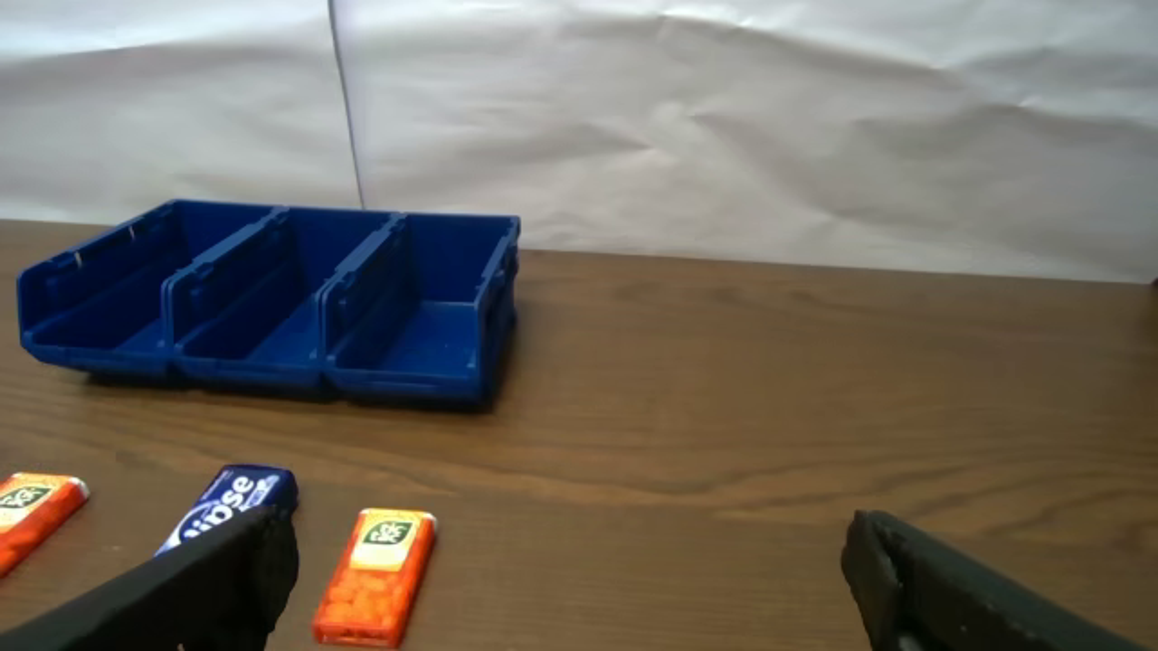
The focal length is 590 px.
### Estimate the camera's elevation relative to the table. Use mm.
248

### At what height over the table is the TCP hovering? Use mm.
171

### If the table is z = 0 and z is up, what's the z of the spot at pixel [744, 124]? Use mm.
136

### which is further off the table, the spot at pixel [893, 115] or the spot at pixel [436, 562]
spot at pixel [893, 115]

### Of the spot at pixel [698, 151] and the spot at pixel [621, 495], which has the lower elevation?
spot at pixel [621, 495]

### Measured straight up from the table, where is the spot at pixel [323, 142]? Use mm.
104

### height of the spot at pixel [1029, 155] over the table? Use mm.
120

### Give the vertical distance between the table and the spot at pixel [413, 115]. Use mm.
132

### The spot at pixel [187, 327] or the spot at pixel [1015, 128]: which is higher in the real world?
spot at pixel [1015, 128]

